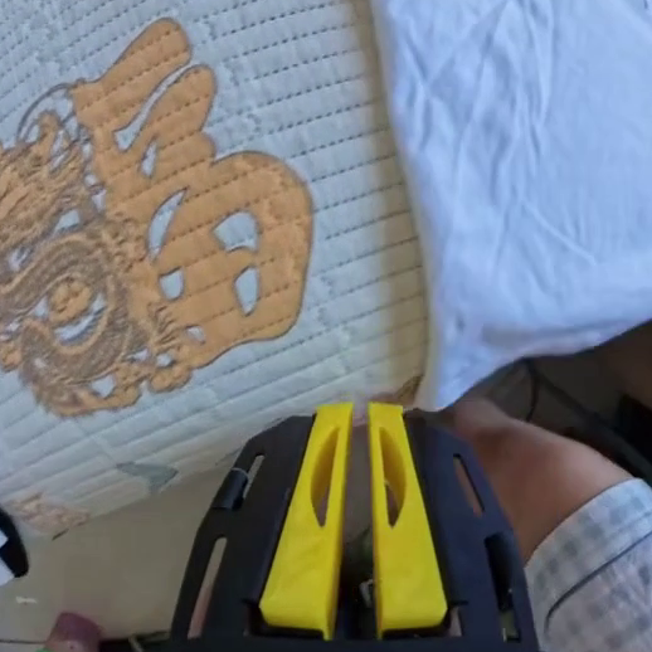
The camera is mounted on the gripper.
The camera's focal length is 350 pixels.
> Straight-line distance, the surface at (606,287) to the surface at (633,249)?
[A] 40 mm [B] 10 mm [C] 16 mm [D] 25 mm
A
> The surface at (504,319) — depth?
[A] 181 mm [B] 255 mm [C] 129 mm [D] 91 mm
A
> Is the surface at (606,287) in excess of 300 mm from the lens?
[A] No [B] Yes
A
